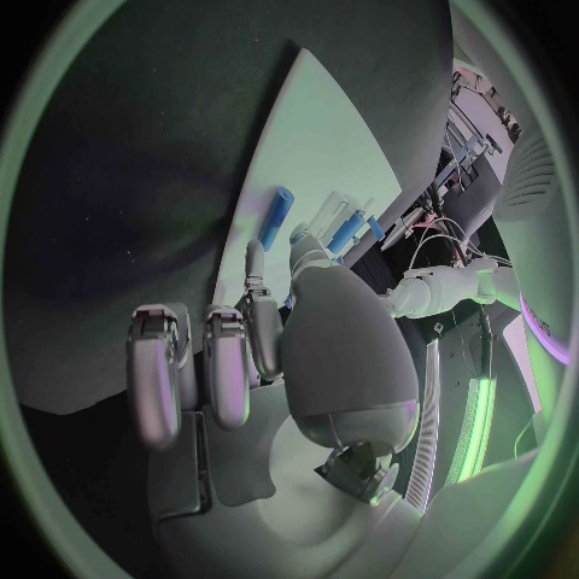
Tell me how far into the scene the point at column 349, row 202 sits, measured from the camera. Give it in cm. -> 17.6 cm
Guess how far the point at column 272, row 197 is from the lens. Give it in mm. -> 123 mm
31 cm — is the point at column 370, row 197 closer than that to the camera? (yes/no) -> Yes
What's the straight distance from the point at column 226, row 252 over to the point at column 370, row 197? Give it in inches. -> 9.1 in
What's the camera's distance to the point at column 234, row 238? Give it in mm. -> 134 mm
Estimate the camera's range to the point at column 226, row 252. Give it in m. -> 0.141 m
